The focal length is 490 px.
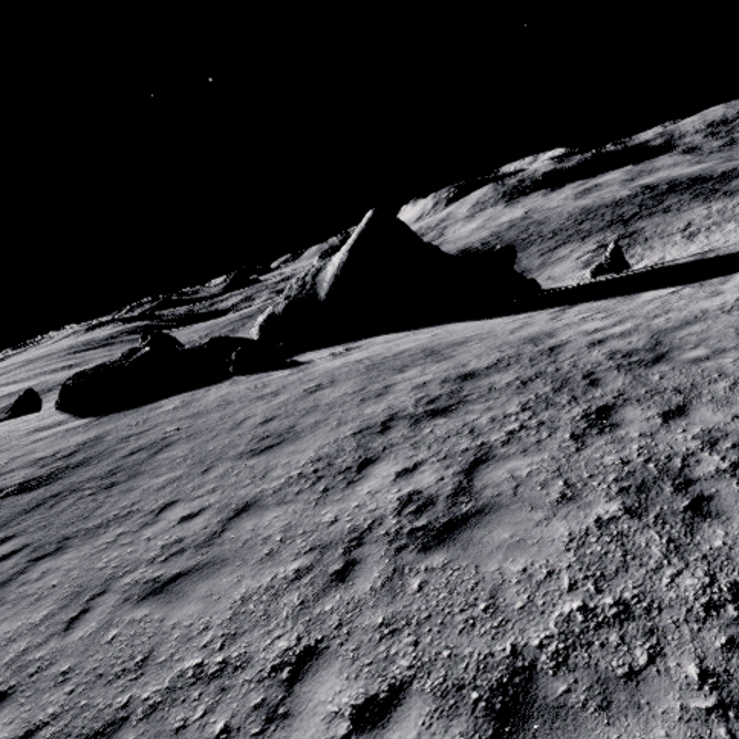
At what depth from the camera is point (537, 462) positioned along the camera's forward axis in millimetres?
6965

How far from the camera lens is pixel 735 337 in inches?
350

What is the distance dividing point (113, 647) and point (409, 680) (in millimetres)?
4039

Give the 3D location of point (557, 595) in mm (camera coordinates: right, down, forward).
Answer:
(1844, 2222, 4618)

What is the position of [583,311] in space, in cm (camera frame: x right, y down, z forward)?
(670, -178, 1514)

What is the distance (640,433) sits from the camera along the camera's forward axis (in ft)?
22.4

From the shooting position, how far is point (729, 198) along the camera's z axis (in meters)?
51.2

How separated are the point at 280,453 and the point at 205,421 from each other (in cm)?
515

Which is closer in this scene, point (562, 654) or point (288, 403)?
point (562, 654)

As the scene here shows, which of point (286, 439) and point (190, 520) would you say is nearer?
point (190, 520)

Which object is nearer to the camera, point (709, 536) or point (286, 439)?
point (709, 536)

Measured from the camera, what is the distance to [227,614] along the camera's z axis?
5.99 m

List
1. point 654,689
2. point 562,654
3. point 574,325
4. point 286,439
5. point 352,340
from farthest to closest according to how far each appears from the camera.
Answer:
1. point 352,340
2. point 574,325
3. point 286,439
4. point 562,654
5. point 654,689

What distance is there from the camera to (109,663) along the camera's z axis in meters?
5.84

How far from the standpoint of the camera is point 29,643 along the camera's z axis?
22.2 ft

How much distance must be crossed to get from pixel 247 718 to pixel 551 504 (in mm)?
4051

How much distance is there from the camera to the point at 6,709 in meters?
5.67

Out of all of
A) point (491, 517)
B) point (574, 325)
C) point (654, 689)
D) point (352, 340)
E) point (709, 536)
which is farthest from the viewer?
point (352, 340)

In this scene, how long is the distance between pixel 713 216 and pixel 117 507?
55335mm

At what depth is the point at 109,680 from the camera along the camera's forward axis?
5.57 meters

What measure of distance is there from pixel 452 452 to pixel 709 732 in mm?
5184

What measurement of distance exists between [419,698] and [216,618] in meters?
3.00

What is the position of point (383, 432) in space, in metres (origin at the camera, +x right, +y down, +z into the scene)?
(0.29, 1.29, 9.85)
